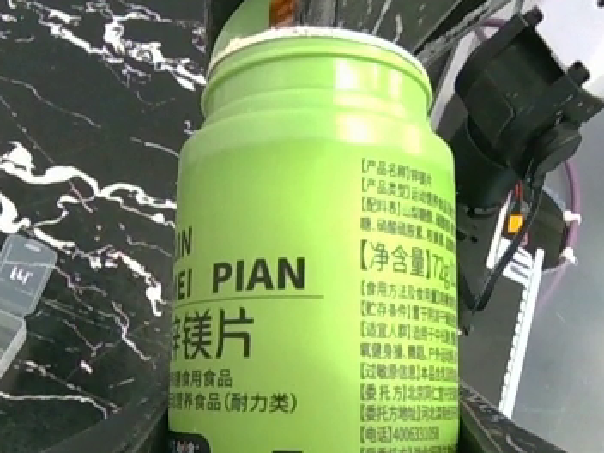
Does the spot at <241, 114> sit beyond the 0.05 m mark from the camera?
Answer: Yep
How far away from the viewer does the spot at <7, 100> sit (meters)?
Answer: 0.468 m.
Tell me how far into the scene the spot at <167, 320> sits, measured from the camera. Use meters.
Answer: Close to 0.414 m.
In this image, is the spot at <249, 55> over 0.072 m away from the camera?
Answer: Yep
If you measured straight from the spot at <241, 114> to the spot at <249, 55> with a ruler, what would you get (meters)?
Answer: Straight line: 0.011 m.
